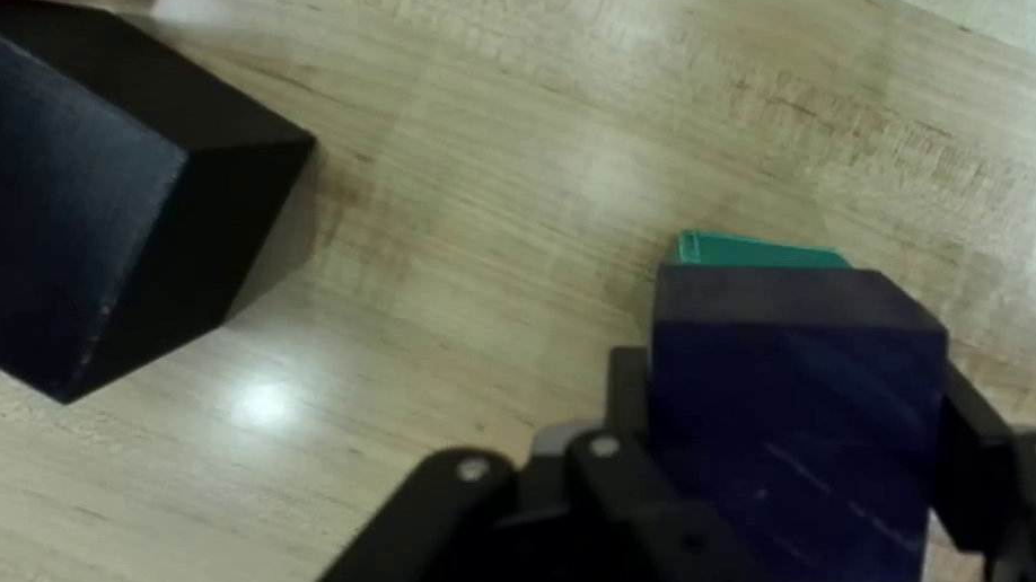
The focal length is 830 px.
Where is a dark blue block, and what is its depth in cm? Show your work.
Pixel: (797, 411)
Edge pixels: (648, 395), (937, 434)
Apparent size = sqrt((937 - 648)^2 + (434 - 395)^2) = 292 px
True size: about 5.0 cm
Depth = focal length * true size / apparent size = 830 * 5.0 / 292 = 14.2 cm
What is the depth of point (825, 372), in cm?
14.2
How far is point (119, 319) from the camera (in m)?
0.181
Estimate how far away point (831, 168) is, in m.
0.230
